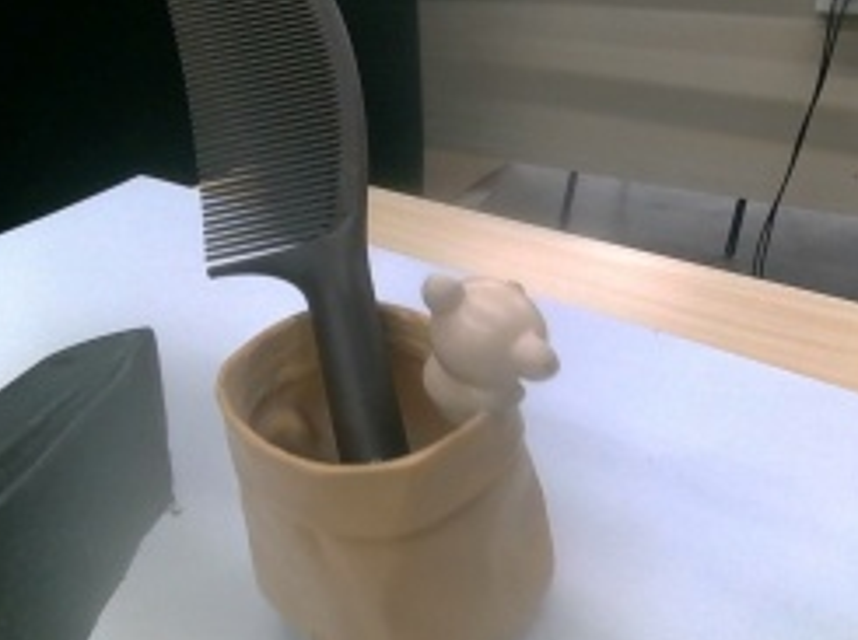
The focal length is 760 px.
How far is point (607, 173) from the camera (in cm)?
159.9
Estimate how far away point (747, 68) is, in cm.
132.2
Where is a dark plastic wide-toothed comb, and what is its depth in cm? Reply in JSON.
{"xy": [257, 22], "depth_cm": 21.5}
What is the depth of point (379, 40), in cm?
126.2
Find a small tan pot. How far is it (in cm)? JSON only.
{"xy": [404, 557], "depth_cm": 17.1}
